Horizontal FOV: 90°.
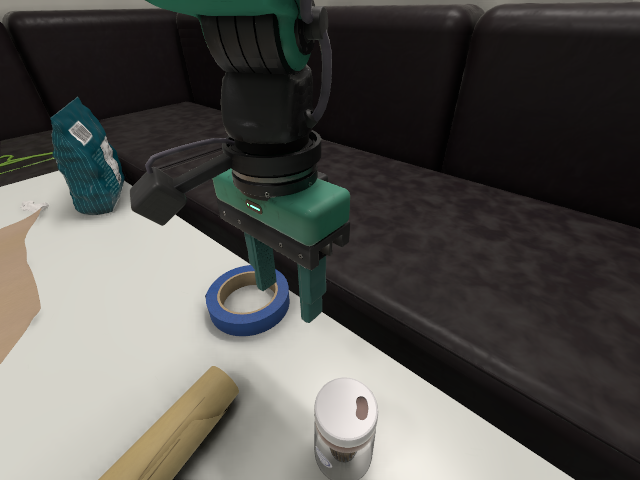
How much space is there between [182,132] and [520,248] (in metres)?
1.273

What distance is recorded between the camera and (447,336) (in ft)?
1.640

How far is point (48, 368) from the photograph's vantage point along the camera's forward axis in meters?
0.379

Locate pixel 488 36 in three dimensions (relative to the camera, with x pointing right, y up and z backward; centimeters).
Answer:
(41.0, 49.5, -77.8)

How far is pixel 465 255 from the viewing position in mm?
656

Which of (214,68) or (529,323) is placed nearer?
(529,323)

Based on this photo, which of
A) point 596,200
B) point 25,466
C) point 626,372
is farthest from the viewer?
point 596,200

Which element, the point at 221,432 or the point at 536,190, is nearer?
the point at 221,432

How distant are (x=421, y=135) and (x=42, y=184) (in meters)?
1.036

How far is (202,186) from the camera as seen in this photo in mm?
924

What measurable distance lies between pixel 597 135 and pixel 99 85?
1.868 metres

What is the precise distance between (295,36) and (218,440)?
34.8cm

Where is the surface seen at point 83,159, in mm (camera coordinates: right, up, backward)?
(-443, 151, -600)

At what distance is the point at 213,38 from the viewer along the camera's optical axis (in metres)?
0.175

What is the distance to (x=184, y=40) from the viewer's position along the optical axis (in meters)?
1.588

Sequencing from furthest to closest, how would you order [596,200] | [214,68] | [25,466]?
[214,68] > [596,200] > [25,466]

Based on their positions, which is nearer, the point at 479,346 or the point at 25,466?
the point at 25,466

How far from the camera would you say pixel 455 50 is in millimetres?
853

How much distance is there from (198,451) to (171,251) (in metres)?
0.342

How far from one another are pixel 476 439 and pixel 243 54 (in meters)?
0.379

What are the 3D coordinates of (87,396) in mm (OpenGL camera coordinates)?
(-255, -171, -351)

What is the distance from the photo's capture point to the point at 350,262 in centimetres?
64.3

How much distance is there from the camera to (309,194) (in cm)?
22.3
